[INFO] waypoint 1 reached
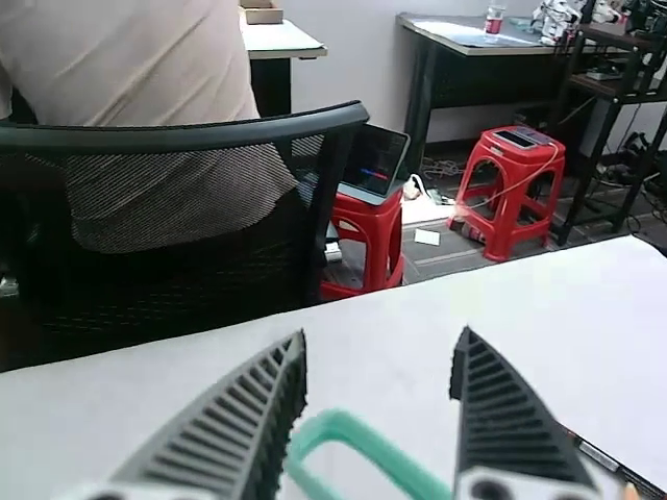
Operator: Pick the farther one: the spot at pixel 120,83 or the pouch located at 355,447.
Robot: spot at pixel 120,83
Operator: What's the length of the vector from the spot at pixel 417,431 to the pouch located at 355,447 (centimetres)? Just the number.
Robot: 5.6
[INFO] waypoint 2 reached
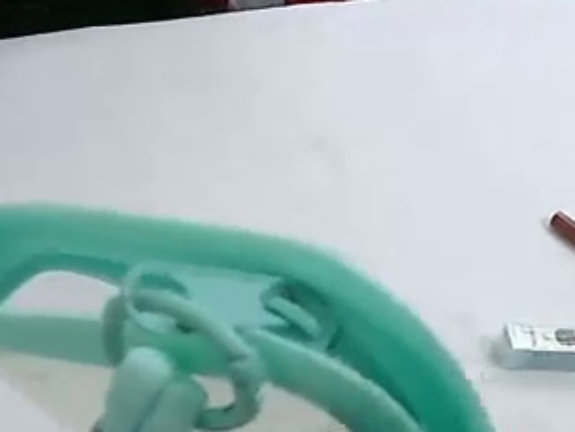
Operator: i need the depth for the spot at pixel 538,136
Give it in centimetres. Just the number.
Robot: 47.0
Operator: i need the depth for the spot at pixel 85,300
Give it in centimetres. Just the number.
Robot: 37.8
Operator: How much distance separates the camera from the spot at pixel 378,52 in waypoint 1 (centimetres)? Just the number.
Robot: 222.7
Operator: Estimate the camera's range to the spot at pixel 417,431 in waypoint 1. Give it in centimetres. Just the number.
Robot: 38.9
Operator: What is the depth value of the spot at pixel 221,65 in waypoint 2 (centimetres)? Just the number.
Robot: 49.3
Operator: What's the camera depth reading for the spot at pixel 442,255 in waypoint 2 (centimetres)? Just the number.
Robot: 40.9
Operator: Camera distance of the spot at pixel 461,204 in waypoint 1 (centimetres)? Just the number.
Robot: 194.3
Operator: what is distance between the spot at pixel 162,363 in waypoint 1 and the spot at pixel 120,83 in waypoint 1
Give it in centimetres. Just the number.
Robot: 29.3
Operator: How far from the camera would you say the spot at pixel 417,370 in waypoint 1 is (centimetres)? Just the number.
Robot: 43.8
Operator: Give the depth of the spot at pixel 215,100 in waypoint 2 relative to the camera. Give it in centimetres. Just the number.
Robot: 47.3
